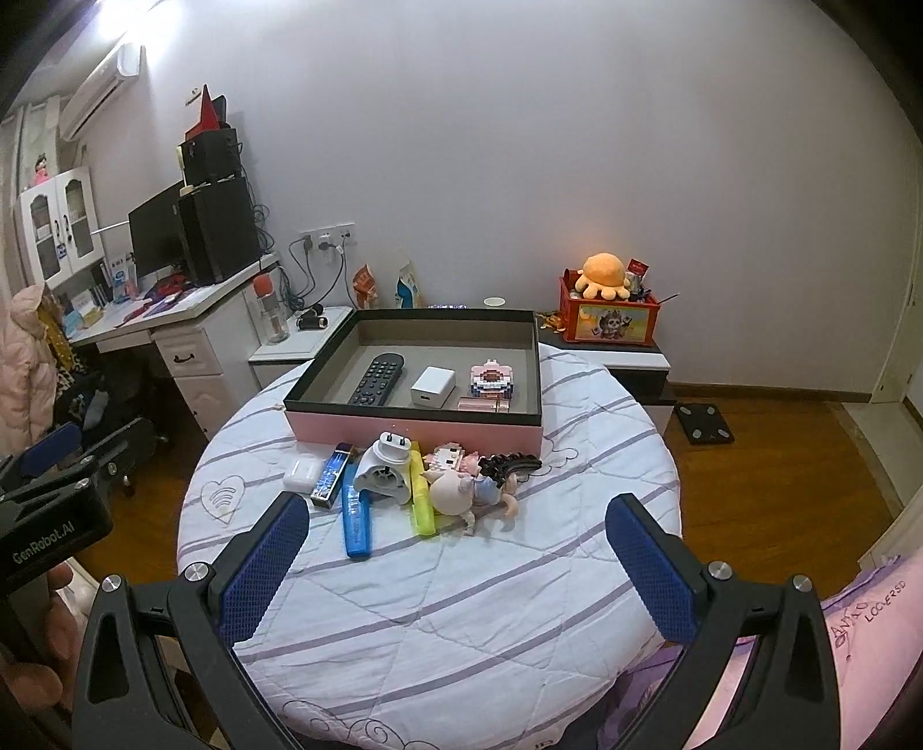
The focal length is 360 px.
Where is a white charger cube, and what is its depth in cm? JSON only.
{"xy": [433, 388], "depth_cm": 41.6}
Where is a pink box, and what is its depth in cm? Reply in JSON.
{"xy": [416, 430], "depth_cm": 35.3}
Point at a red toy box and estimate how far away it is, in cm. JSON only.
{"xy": [608, 318], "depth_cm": 106.4}
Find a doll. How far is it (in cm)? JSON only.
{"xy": [461, 491], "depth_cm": 28.4}
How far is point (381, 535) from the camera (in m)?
0.294
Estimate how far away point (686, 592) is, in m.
0.058
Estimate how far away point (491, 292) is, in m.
1.313
